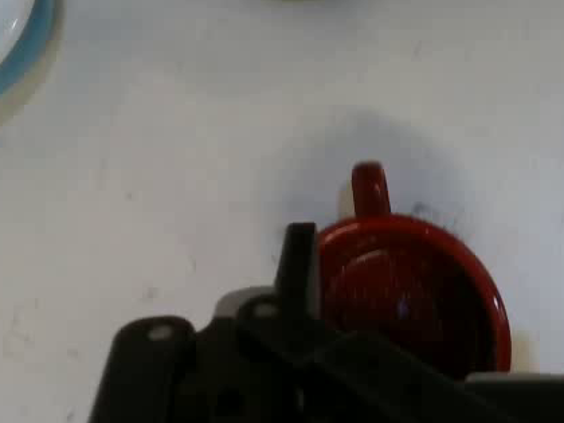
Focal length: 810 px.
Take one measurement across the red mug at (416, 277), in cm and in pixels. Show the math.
Physical size ≈ 8.4 cm
Endpoints: (326, 229), (509, 326)
Apparent size = sqrt((509 - 326)^2 + (326 - 229)^2) = 207 px
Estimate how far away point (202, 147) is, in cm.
44.2
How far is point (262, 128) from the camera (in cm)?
44.0
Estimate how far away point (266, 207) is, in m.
0.429
